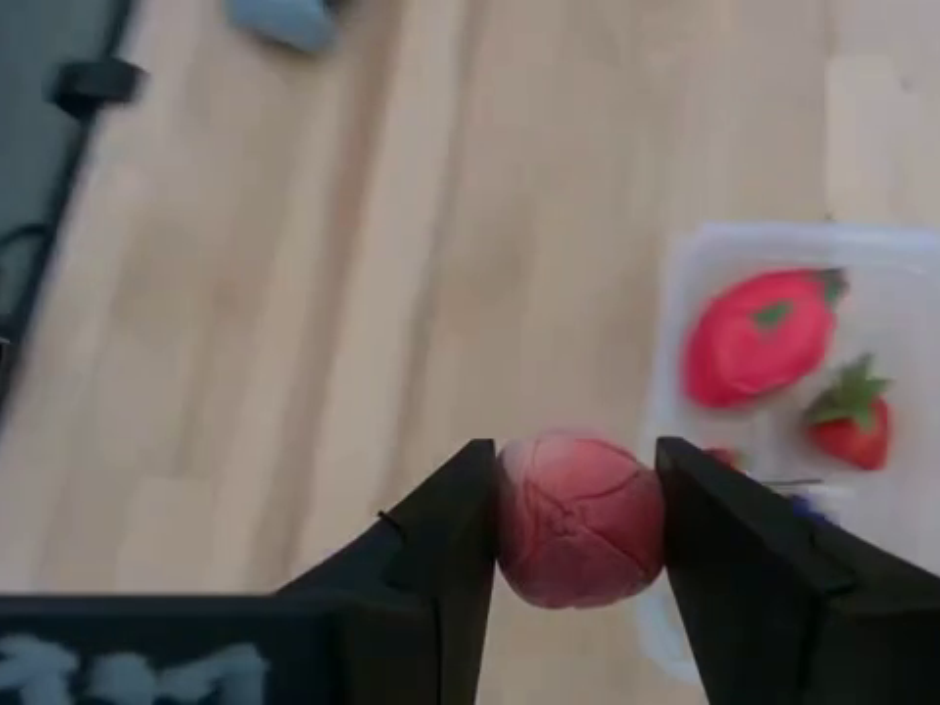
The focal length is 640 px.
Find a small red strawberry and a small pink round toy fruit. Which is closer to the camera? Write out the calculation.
Small red strawberry: pixel (848, 420), depth ≈ 24.6 cm
Small pink round toy fruit: pixel (578, 492), depth ≈ 9.4 cm
Depths: 9.4 < 24.6
Closer to the camera: small pink round toy fruit
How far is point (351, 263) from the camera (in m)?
0.334
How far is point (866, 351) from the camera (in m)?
0.279
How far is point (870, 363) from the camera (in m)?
0.277
